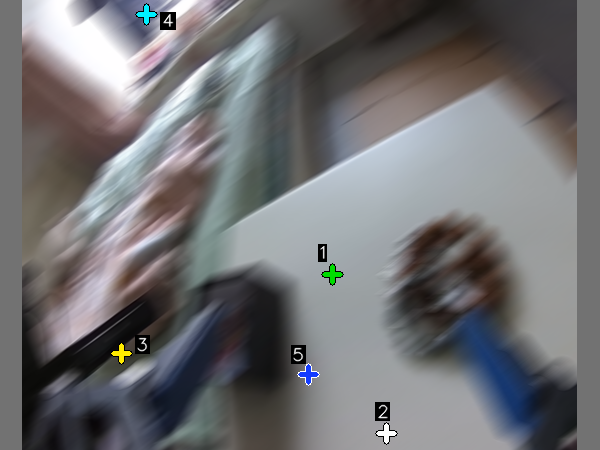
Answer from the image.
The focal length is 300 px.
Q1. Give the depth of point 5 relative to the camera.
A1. It's about 10.7in away.

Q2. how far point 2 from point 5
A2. I'd say 4.0in.

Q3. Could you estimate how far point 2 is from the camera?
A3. The camera is 7.7in from point 2.

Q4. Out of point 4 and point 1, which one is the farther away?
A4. Probably point 4.

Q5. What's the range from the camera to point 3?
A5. Somewhere near 20.5in.

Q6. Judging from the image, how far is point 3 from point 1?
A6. They're about 20.5in apart.

